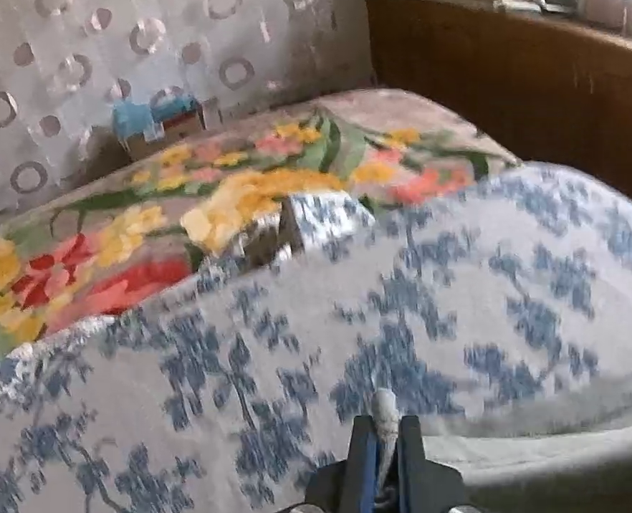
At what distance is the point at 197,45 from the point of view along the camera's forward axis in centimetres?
152.7

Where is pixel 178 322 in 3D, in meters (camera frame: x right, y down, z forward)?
(-0.071, 0.031, 0.217)

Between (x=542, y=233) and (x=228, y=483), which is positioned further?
(x=542, y=233)

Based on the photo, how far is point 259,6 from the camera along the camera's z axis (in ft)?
5.030

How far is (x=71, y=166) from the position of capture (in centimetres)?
150.5

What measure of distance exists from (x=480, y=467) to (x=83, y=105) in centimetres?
172.7

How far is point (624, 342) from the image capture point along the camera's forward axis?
165mm

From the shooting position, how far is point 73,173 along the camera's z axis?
1.518m

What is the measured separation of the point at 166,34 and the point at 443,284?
5.389ft

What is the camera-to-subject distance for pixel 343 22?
170.8cm

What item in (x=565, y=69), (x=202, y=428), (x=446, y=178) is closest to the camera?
(x=202, y=428)

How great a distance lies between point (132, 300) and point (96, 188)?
481 mm

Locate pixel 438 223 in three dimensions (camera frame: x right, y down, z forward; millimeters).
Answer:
(69, -20, 248)

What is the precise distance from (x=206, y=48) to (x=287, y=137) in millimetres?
829

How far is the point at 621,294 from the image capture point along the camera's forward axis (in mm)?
187

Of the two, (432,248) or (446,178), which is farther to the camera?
(446,178)

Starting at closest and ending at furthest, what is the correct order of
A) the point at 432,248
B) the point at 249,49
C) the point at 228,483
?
1. the point at 228,483
2. the point at 432,248
3. the point at 249,49

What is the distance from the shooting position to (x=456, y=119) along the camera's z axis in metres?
1.018

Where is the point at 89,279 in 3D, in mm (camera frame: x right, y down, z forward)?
(-383, 24, 680)

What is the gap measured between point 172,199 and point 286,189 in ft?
0.762

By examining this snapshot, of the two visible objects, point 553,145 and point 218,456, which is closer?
point 218,456

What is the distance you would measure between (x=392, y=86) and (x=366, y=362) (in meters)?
1.861

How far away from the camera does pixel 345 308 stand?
207mm
